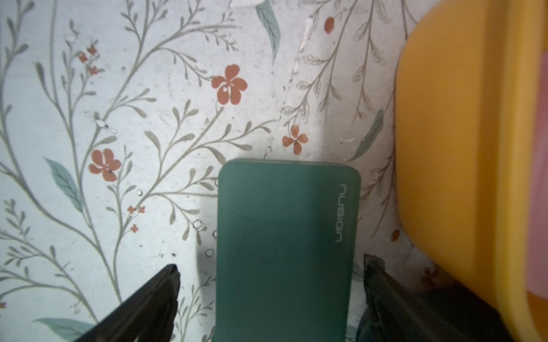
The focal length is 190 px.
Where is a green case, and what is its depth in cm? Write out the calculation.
Location: (288, 216)
Edge pixels: (217, 250), (353, 254)
Size in the image = √((353 − 217)² + (254 − 250)²) = 136 px
Actual size ≈ 6.7 cm
Distance from the camera = focal length × actual size / size in the image = 190 × 6.7 / 136 = 9.4 cm
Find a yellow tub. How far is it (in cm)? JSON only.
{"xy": [467, 77], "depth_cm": 7.1}
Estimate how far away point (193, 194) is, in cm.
11.0
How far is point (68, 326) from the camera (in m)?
0.110
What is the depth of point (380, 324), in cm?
8.2
